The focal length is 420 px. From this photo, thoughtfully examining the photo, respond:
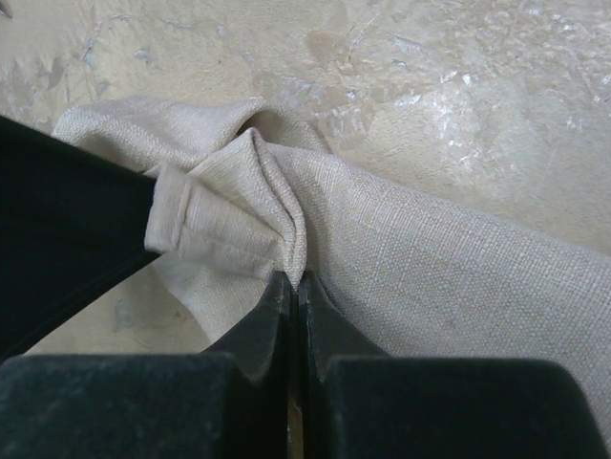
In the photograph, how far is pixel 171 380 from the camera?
0.108 ft

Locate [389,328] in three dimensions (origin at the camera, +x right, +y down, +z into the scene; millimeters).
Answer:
(28, 33, 138)

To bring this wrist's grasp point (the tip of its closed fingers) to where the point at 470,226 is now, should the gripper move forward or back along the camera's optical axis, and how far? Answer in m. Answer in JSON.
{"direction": "back", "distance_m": 0.027}

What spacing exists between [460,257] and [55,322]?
11.7 cm

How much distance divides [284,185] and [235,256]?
0.03 meters

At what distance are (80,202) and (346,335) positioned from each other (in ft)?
0.28

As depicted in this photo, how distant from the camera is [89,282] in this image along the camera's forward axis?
122 millimetres

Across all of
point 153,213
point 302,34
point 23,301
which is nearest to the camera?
point 23,301

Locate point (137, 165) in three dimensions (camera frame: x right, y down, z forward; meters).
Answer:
(-0.061, -0.023, 0.149)

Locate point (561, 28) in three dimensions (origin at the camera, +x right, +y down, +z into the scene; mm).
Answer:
(72, -57, 118)

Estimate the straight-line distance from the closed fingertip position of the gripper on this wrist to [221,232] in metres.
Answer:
0.03

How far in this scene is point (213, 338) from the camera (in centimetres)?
17.2

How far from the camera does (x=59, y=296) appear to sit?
115mm

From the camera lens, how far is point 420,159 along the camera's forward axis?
13.7 centimetres

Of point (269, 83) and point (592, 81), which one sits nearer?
point (592, 81)

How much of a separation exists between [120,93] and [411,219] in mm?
172

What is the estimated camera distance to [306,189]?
142 millimetres

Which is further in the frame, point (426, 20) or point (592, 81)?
point (426, 20)

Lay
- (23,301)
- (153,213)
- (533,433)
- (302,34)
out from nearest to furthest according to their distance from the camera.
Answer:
(533,433) → (23,301) → (153,213) → (302,34)

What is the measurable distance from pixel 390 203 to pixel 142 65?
0.500ft

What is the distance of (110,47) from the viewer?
0.22 m

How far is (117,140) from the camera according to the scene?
0.15m

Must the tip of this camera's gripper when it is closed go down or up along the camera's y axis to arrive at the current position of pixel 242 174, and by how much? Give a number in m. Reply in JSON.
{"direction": "up", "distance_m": 0.036}

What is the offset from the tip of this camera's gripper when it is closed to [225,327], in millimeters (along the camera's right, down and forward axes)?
(-28, 22, 16)

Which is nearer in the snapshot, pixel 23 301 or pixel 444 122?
pixel 23 301

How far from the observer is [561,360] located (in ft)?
0.37

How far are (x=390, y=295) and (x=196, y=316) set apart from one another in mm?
86
